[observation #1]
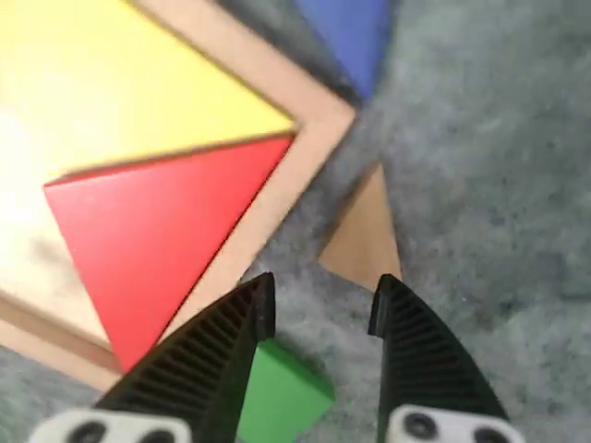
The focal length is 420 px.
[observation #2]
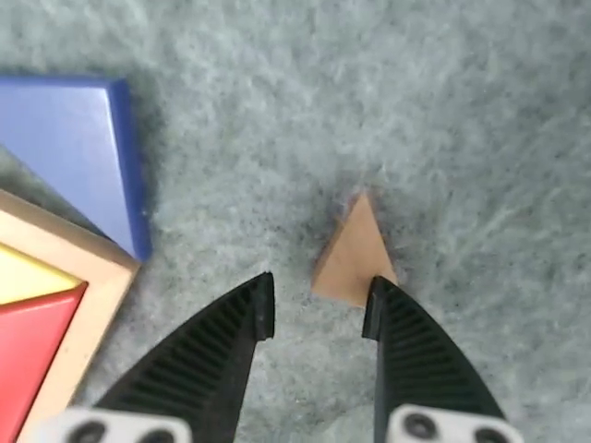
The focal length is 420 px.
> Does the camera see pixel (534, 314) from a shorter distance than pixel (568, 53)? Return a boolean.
false
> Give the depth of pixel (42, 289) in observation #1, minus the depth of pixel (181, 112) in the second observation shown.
2.8 cm
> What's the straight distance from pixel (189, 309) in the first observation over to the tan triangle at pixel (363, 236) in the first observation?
5.8 cm
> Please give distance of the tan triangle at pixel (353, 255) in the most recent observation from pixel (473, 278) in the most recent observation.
3.8 cm
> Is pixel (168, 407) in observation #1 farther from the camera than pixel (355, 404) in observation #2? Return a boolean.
false
